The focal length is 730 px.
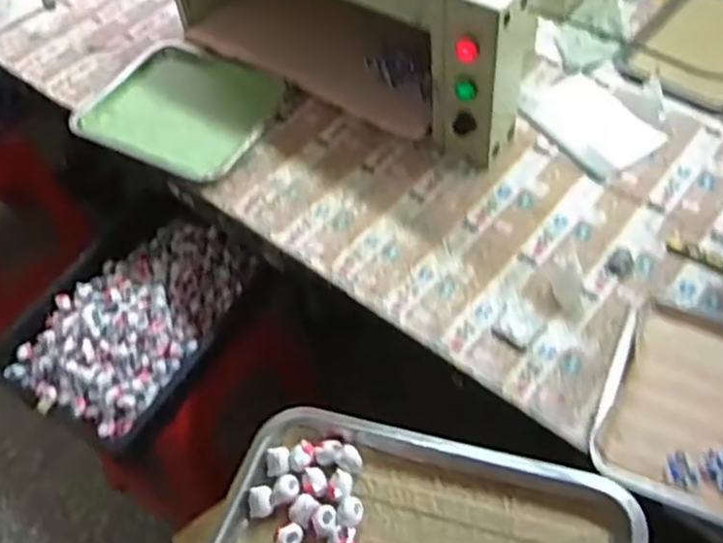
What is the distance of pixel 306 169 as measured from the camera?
1.093 m

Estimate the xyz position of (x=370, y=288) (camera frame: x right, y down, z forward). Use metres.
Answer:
(0.012, 0.022, 0.955)

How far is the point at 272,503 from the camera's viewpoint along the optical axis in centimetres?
65.1

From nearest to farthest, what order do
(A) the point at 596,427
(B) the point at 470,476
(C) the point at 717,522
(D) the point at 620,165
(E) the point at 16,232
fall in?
(B) the point at 470,476, (C) the point at 717,522, (A) the point at 596,427, (D) the point at 620,165, (E) the point at 16,232

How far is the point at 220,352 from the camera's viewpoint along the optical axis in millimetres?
1239

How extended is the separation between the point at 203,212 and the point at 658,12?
2.665ft

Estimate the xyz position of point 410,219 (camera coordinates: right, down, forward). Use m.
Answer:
(0.070, -0.074, 1.018)

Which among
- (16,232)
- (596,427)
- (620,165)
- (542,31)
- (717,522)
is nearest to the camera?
(717,522)

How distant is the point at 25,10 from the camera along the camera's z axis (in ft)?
4.474

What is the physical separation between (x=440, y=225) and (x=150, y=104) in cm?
52.3

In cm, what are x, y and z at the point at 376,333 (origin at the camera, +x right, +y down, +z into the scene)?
(2.2, 8.9, 106.4)

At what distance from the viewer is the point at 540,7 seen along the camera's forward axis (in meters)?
1.105

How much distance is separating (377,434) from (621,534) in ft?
0.730

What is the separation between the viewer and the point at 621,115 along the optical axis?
1.055m

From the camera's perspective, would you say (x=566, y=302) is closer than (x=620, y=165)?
Yes

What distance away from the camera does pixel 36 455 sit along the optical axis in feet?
5.216

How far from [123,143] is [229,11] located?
0.991ft

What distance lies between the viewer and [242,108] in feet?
3.843

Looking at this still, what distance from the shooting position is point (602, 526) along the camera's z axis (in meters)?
0.588

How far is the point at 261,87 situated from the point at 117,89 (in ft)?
0.754

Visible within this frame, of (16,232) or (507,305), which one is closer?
(507,305)

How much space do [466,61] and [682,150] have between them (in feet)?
1.119

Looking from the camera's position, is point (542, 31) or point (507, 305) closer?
point (507, 305)
